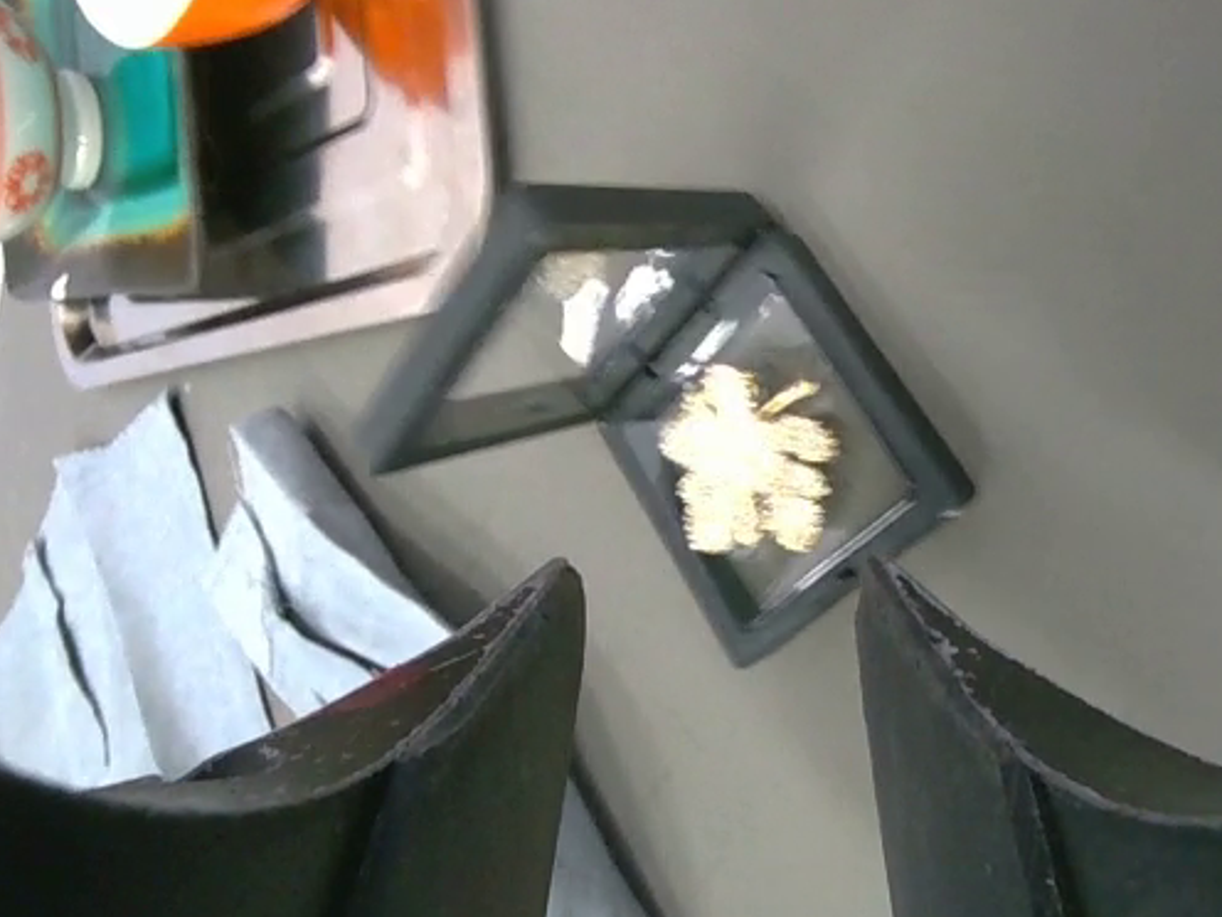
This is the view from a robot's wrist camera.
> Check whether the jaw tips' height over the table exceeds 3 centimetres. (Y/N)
Y
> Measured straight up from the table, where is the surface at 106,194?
Approx. 2 centimetres
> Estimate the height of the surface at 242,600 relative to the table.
Approx. 2 centimetres
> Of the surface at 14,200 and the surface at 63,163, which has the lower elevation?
The surface at 63,163
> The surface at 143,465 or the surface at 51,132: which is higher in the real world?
The surface at 51,132
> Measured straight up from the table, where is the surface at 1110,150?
Approx. 0 centimetres
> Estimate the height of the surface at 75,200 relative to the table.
Approx. 2 centimetres
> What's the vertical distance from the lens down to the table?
Approx. 18 centimetres
